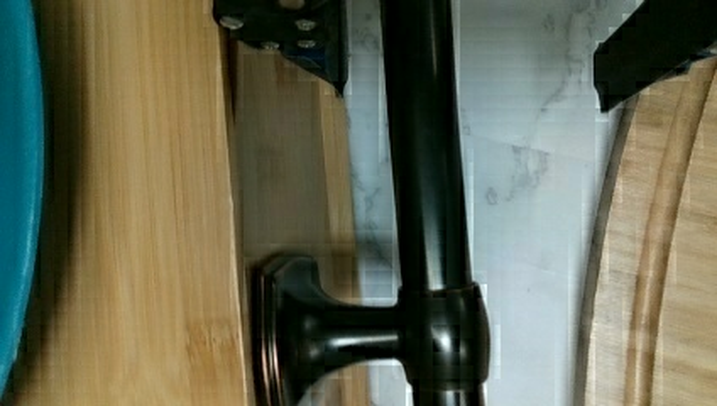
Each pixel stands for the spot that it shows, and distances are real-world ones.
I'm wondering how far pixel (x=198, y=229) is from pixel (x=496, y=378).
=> Around 16.7 centimeters
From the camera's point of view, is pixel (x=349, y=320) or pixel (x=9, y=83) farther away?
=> Pixel (x=349, y=320)
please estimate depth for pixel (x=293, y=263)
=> Around 16.4 centimeters
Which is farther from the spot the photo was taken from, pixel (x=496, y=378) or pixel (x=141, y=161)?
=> Pixel (x=496, y=378)
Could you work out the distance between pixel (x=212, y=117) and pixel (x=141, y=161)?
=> Around 2.1 centimeters
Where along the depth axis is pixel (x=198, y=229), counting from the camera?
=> Around 12.4 centimeters
